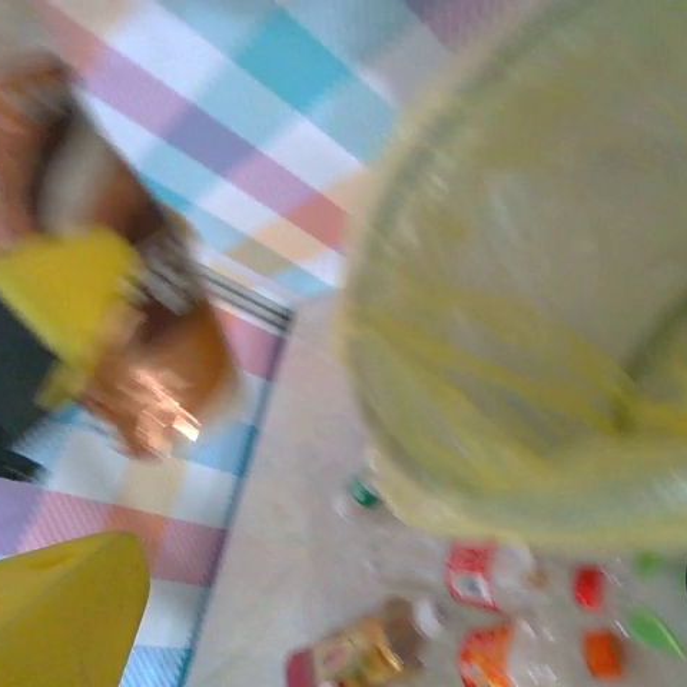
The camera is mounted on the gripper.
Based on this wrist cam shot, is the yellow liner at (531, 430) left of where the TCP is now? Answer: no
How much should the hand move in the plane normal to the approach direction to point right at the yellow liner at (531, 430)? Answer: right by 75 mm and down by 131 mm
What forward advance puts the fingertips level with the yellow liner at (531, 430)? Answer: 226 mm
